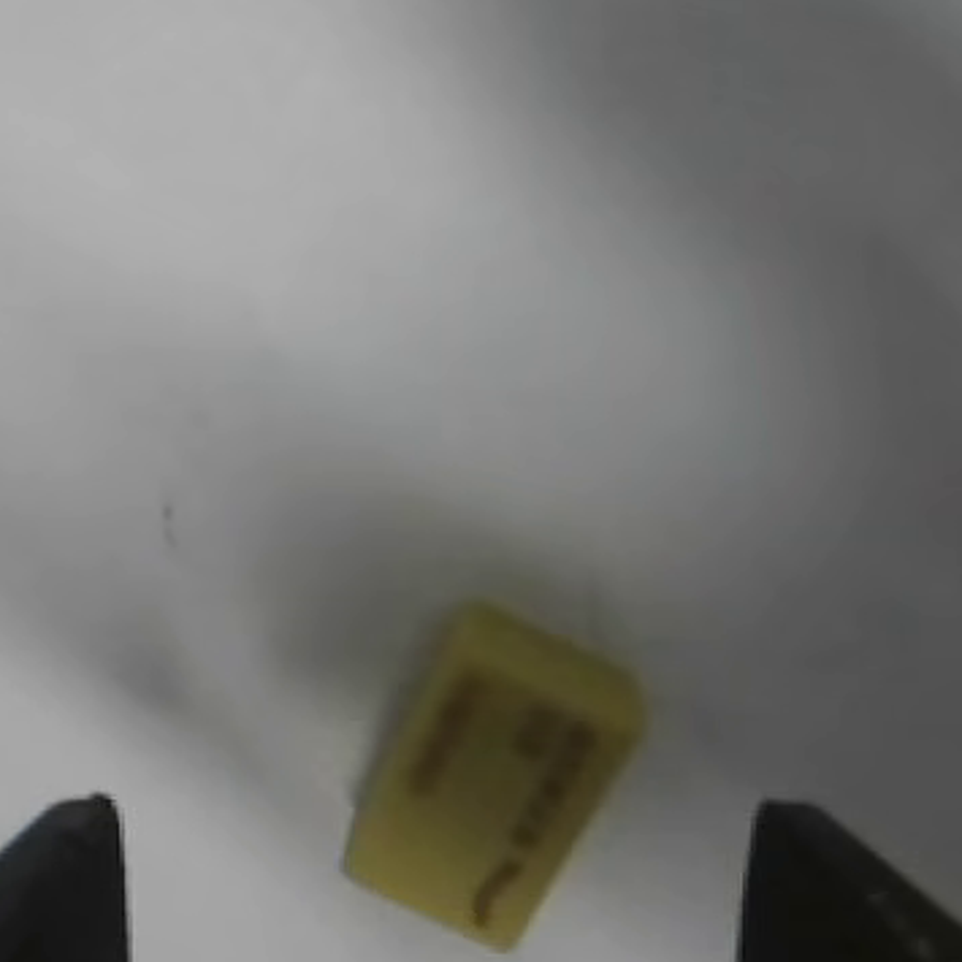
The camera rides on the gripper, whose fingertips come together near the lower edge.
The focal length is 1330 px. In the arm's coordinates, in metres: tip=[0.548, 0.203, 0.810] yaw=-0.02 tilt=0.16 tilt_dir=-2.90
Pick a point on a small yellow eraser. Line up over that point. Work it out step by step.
Small yellow eraser: pixel (494, 776)
Spot straight below the gripper: (463, 774)
Error right in the picture ≈ 0.003 m
Error up in the picture ≈ 0.000 m
Picture right, in the arm's axes = (cos(yaw), sin(yaw)) = (cos(-0.02), sin(-0.02)) = (1.000, -0.020)
Picture up, in the arm's axes = (-sin(yaw), cos(yaw)) = (0.020, 1.000)
Move = error right × picture right + error up × picture up = 0.003 × (1.000, -0.020) + 0.000 × (0.020, 1.000) = (0.003, 0.000) m
New position = tip + move = (0.548, 0.203) + (0.003, 0.000) = (0.551, 0.203) m
Distance to move = √(0.003² + 0.000²) = 0.003 m
Lined up already (within 0.02 m)? 0.003 < 0.02, so yes
